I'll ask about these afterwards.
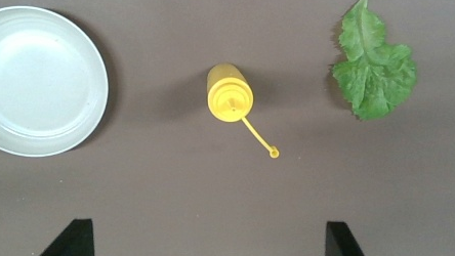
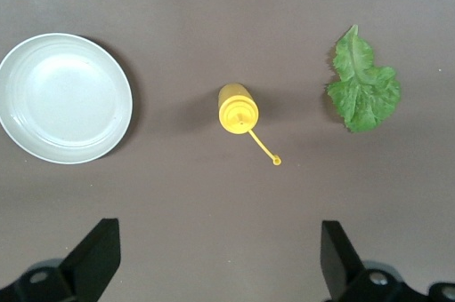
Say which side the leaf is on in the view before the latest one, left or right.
right
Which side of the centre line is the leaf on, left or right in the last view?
right
